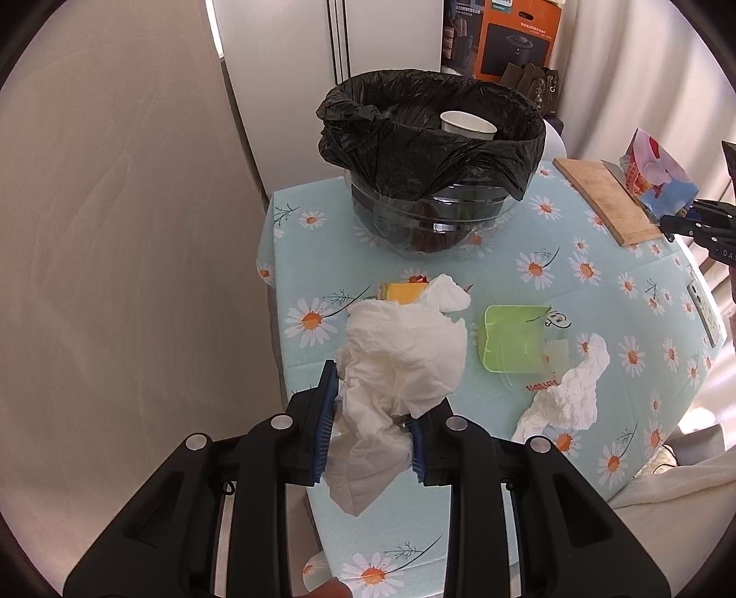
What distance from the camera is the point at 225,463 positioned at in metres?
0.063

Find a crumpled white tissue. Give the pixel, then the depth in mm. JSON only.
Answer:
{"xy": [405, 350], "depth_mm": 82}

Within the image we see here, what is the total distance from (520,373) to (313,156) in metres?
1.450

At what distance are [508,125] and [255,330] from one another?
0.815m

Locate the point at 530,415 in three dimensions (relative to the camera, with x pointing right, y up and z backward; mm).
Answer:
(165, -118, -235)

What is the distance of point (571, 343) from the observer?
28.8cm

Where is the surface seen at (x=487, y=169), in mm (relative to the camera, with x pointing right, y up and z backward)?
(98, 106, -199)

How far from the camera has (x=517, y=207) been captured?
40.7 cm

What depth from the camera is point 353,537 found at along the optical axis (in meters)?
0.199

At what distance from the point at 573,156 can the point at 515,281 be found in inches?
46.22

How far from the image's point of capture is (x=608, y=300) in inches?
12.35

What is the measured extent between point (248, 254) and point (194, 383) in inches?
23.67

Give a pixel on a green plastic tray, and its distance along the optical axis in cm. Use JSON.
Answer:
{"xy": [515, 341], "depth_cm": 25.6}

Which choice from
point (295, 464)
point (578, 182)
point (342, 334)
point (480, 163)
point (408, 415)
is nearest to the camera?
point (295, 464)

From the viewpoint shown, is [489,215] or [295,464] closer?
[295,464]

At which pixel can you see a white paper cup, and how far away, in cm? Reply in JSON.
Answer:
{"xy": [467, 124], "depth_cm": 31.8}

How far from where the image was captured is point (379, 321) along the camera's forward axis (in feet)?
0.295

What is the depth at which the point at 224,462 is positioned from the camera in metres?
0.063

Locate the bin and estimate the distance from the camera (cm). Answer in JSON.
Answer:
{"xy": [428, 138], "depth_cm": 19.1}

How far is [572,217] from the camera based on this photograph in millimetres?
401

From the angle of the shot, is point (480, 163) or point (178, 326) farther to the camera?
point (178, 326)
